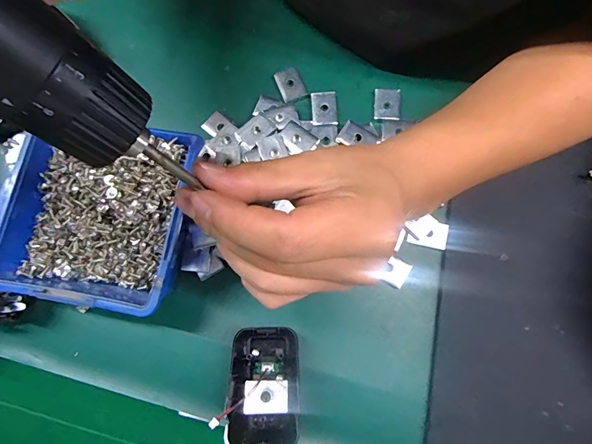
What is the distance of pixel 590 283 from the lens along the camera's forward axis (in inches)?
10.54

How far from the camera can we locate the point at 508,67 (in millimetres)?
247

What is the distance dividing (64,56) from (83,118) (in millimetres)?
17

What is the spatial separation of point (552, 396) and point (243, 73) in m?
0.327

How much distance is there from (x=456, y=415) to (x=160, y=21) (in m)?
0.384

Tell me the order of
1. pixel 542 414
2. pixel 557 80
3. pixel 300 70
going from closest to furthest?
pixel 557 80, pixel 542 414, pixel 300 70

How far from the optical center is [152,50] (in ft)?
1.057

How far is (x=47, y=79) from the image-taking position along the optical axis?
0.342 feet

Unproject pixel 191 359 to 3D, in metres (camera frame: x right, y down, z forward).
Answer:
(-0.074, 0.096, 0.269)

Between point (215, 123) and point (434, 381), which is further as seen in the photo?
point (215, 123)

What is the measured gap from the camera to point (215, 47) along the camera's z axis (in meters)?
0.326

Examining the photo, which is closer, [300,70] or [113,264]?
[113,264]

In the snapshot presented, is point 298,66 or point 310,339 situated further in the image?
point 298,66

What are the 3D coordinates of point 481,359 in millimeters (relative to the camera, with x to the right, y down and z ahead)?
(128, 95, 265)

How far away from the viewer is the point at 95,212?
0.863 ft

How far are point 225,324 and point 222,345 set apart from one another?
15mm

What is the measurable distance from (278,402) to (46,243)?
0.605ft

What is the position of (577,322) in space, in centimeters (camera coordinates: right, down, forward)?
(19.3, 6.9, 26.3)

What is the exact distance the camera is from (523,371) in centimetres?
26.1

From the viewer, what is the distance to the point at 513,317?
0.881 ft

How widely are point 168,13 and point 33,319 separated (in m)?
0.271

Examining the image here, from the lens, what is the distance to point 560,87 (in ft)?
0.736

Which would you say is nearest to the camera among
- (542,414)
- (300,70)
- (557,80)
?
(557,80)
